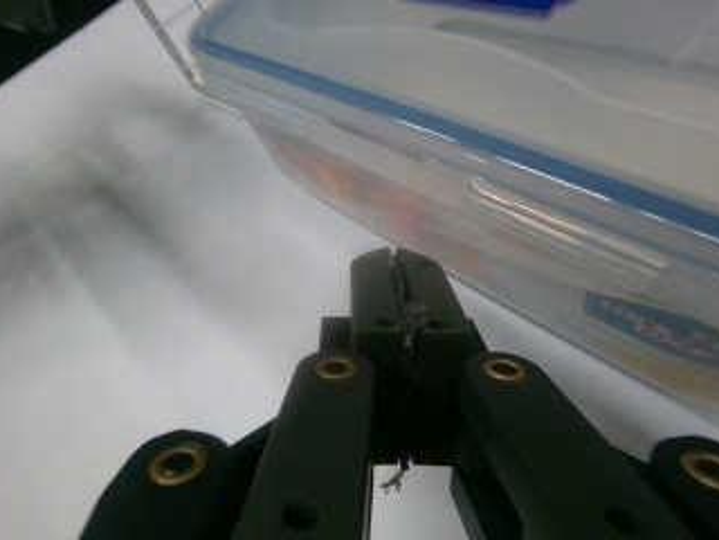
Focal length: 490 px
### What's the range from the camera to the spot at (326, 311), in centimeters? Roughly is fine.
Roughly 18 cm from the viewpoint.

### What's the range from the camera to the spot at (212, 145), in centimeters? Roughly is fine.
Roughly 26 cm from the viewpoint.

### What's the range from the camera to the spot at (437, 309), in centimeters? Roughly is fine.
Roughly 8 cm from the viewpoint.

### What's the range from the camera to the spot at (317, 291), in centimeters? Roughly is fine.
Roughly 19 cm from the viewpoint.

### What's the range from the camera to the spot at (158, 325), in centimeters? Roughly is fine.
Roughly 20 cm from the viewpoint.

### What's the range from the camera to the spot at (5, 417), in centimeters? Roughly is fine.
Roughly 20 cm from the viewpoint.

